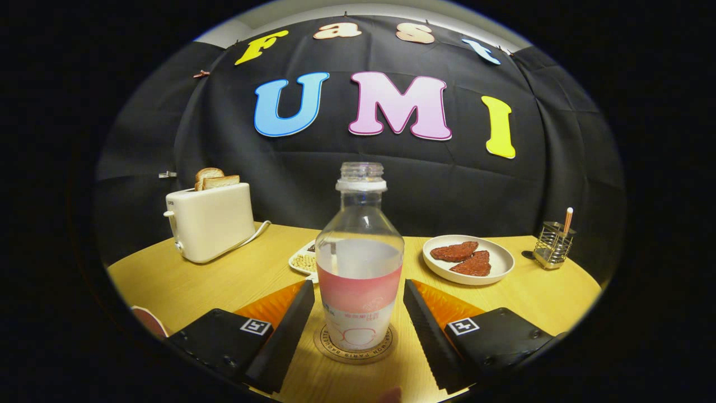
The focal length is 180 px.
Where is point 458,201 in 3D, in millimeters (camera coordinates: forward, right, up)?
(538, 329, 3)

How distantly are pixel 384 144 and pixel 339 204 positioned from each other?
259mm

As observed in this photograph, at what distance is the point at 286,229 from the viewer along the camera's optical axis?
469 millimetres

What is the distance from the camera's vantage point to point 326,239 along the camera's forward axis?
10.6cm

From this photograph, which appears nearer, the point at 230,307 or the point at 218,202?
the point at 230,307

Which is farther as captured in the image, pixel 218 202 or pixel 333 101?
pixel 333 101

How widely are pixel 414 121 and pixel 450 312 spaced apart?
0.583 metres

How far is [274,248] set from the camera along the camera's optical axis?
354 mm

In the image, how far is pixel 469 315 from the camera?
0.235 ft

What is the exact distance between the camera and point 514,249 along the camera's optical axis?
328 millimetres

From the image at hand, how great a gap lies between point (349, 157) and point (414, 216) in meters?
0.296

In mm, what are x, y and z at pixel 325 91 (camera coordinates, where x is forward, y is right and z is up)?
(528, -116, 442)

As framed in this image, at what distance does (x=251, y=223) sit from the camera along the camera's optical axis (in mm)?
422

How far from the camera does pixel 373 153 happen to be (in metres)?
0.546

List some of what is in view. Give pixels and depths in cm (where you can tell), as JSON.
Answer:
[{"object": "white plate", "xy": [492, 271], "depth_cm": 24.4}, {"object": "round coaster", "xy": [354, 356]}, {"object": "wire holder", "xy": [553, 245]}, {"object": "cream toaster", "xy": [211, 222], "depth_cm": 28.5}]

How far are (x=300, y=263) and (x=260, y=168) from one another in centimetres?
49.8

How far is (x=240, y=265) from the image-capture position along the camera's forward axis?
0.901ft

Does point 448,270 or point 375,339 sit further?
point 448,270
